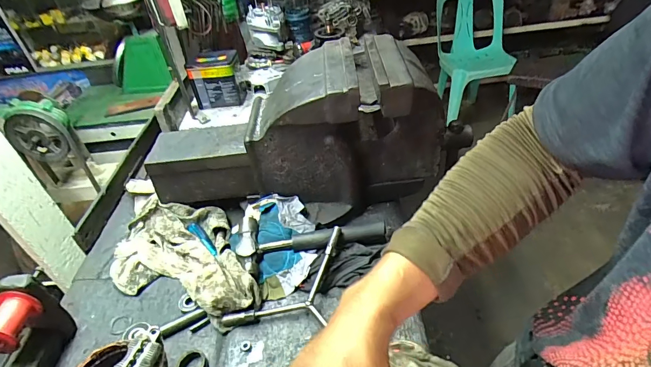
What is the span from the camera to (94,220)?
73.2 centimetres

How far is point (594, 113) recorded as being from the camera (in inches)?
10.34

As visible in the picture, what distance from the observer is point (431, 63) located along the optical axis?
2.745 metres

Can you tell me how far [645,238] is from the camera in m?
0.238

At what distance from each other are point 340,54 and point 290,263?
34.6cm

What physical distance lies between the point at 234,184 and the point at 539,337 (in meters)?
0.509

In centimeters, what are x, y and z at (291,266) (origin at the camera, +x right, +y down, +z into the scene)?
(-5.5, 13.5, 61.2)

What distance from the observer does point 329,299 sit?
582 mm

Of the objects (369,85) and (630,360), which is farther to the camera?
(369,85)

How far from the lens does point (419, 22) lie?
2574mm

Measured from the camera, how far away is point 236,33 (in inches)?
50.49

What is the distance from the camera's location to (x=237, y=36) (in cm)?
129.0

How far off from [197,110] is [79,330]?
2.095 feet

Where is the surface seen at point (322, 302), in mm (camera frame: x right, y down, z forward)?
(-5, 183, 579)

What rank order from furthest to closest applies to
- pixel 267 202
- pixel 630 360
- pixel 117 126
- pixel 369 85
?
pixel 117 126 → pixel 369 85 → pixel 267 202 → pixel 630 360

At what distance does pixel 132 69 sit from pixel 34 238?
0.767m

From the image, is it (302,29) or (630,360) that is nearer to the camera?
(630,360)

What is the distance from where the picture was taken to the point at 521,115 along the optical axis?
13.15 inches

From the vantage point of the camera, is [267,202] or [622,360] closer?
[622,360]

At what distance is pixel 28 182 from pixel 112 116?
0.569m

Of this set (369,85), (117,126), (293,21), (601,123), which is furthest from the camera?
(293,21)

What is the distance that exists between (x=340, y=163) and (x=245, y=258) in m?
0.217

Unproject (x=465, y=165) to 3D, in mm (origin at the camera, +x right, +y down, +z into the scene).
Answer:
(120, -15, 323)
